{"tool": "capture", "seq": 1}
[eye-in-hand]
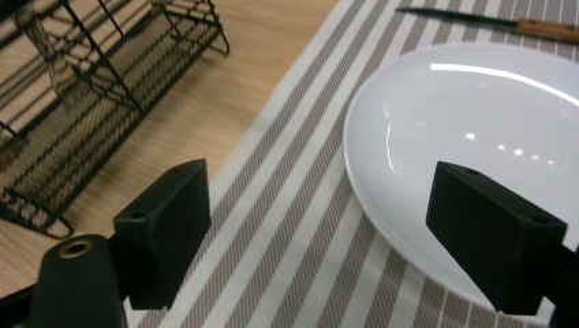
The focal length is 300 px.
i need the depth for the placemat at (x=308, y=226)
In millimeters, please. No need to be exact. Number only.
190

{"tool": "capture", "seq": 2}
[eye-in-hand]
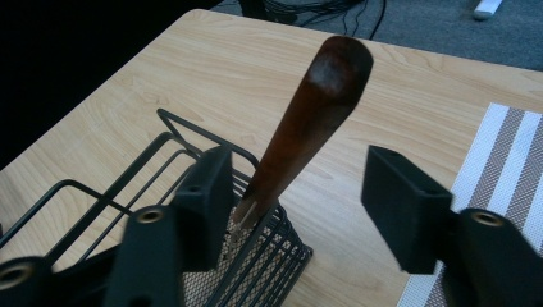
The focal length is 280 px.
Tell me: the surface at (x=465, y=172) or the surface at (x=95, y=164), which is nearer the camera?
surface at (x=465, y=172)

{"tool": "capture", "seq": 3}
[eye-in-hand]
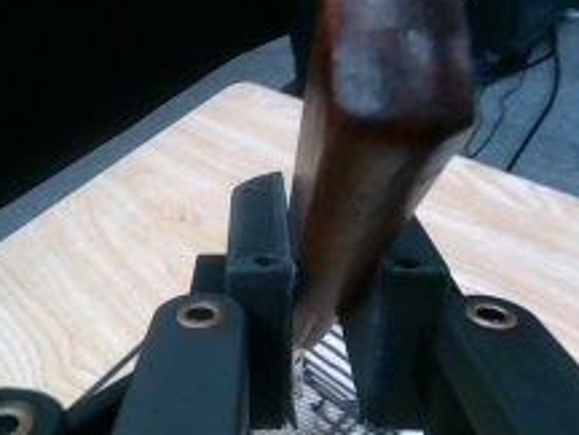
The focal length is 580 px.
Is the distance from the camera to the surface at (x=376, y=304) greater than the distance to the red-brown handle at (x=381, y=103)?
yes

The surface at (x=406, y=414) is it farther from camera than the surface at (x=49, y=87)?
no

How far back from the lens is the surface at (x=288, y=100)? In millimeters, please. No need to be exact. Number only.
656

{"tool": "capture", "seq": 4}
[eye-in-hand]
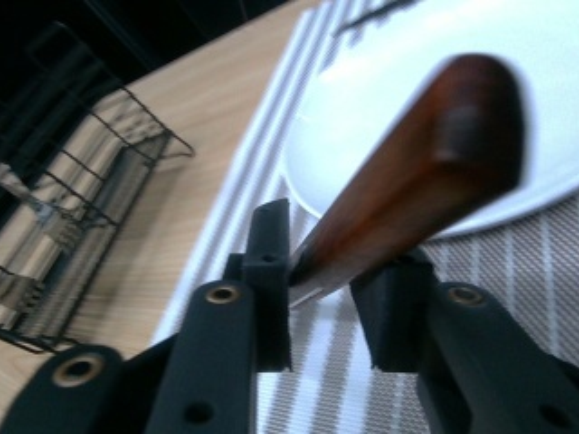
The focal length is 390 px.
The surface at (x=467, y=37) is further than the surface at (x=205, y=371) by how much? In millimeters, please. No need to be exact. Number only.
198

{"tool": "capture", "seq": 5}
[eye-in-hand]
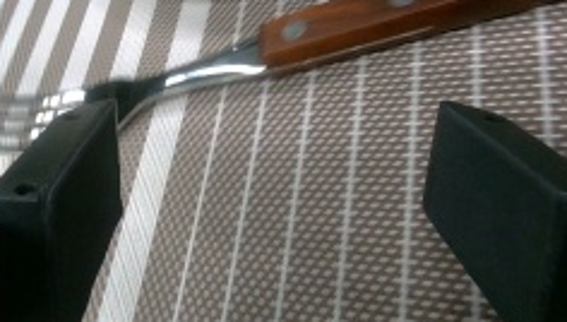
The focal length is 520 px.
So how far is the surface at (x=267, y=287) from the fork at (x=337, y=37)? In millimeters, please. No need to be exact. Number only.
59

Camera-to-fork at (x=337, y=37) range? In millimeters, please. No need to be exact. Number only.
124

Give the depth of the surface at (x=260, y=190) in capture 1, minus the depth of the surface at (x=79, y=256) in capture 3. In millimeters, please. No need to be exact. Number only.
-325

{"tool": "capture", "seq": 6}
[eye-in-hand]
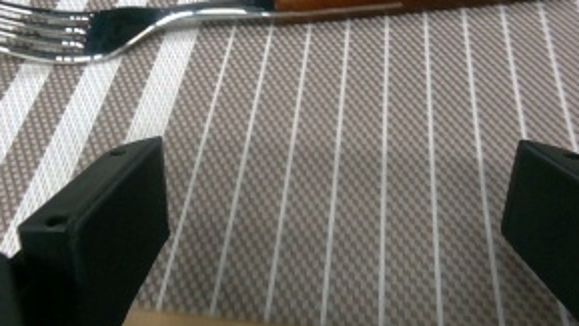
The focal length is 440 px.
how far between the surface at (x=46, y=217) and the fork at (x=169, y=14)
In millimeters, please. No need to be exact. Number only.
100

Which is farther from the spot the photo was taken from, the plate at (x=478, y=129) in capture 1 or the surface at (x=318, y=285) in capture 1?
plate at (x=478, y=129) in capture 1

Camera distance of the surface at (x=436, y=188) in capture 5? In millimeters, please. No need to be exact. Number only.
94

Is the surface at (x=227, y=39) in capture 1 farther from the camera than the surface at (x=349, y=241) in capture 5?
yes

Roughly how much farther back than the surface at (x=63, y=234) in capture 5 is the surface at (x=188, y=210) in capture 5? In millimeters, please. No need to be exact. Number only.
62

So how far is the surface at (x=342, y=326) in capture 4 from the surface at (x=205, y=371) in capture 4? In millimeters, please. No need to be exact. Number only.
136

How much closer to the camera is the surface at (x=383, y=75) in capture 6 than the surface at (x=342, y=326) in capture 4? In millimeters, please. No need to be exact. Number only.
49

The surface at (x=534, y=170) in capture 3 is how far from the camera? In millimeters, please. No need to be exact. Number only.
1385

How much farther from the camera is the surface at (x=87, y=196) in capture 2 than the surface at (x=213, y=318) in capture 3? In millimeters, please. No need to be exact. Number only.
252

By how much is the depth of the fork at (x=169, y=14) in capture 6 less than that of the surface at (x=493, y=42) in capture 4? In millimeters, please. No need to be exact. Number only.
92

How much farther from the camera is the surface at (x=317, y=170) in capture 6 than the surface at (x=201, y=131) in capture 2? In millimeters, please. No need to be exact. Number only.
21

